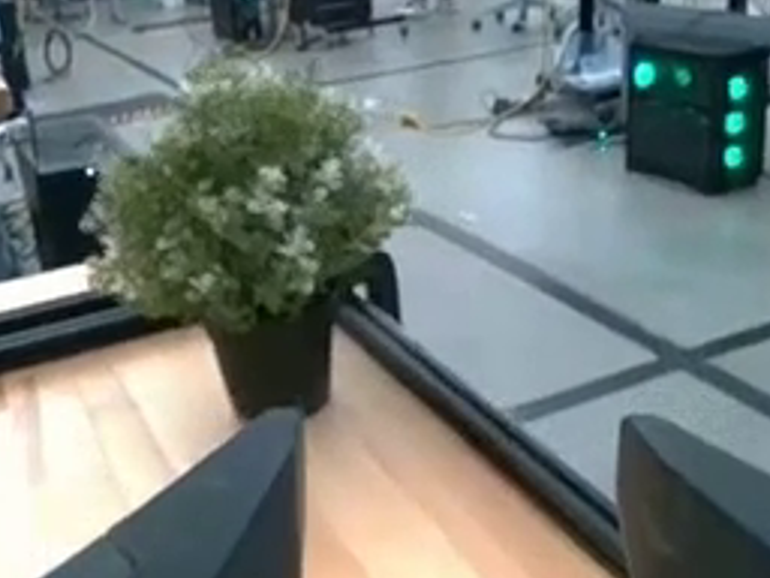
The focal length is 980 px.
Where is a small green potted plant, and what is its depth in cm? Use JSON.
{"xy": [242, 221], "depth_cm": 52.7}
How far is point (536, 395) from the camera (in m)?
2.263
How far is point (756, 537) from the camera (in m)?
0.074
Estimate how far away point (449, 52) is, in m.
5.410
